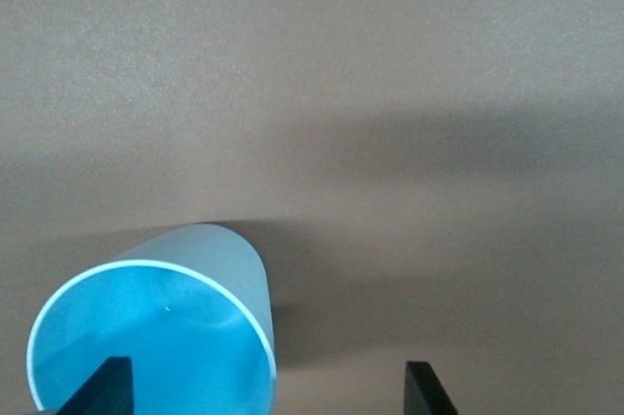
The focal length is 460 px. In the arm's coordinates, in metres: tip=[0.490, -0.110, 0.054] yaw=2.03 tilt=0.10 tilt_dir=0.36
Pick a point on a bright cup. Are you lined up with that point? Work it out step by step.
Bright cup: at (181, 304)
Going straight down, the gripper lands at: (269, 386)
Error right in the picture ≈ -0.046 m
Error up in the picture ≈ 0.007 m
Picture right, in the arm's axes = (cos(yaw), sin(yaw)) = (cos(2.03), sin(2.03)) = (-0.443, 0.896)
Picture up, in the arm's axes = (-sin(yaw), cos(yaw)) = (-0.896, -0.443)
Move = error right × picture right + error up × picture up = -0.046 × (-0.443, 0.896) + 0.007 × (-0.896, -0.443) = (0.014, -0.044) m
Goal = tip + move = (0.490, -0.110) + (0.014, -0.044) = (0.504, -0.154) m
Length of the move = √(0.014² + (-0.044)²) = 0.046 m
Lined up (within 0.02 m)? 0.046 ≥ 0.02, so no
